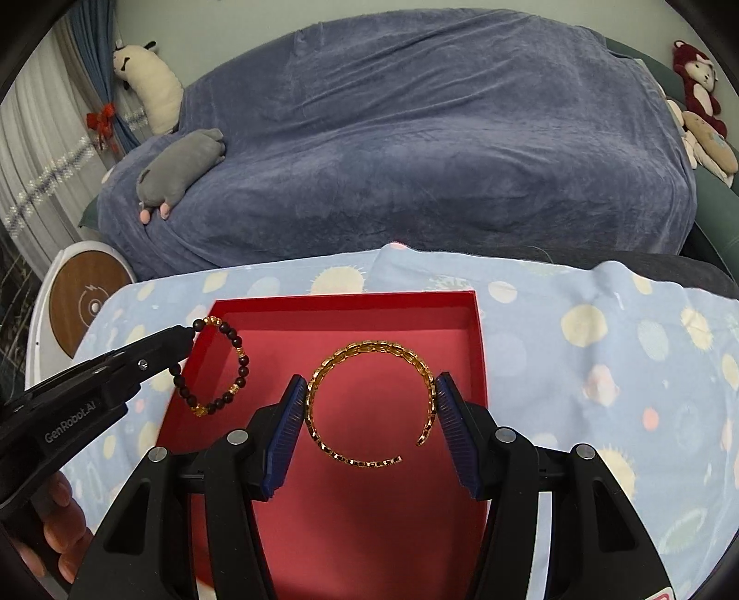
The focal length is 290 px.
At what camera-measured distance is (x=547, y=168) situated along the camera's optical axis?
0.548m

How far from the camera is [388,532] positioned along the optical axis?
0.149 meters

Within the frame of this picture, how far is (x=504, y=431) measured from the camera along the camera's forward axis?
75 mm

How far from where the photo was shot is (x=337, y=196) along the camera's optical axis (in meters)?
0.678

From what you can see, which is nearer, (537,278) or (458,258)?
(537,278)

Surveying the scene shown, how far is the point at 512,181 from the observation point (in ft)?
1.912

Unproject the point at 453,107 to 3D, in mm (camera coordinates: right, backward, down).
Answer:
(265, -729, -657)

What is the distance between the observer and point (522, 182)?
0.579 meters

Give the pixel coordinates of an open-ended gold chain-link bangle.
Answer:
(370, 406)

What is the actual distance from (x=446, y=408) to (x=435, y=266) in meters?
0.211

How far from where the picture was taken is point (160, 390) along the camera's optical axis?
10.31 inches

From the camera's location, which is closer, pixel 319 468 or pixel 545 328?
pixel 319 468

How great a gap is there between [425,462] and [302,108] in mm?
1153

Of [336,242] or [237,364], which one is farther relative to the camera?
[336,242]

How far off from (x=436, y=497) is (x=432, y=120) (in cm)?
94.1

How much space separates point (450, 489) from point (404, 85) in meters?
1.075

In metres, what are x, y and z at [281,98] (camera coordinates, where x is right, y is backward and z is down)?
(-0.364, -0.885, -0.864)

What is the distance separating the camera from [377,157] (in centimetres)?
64.6
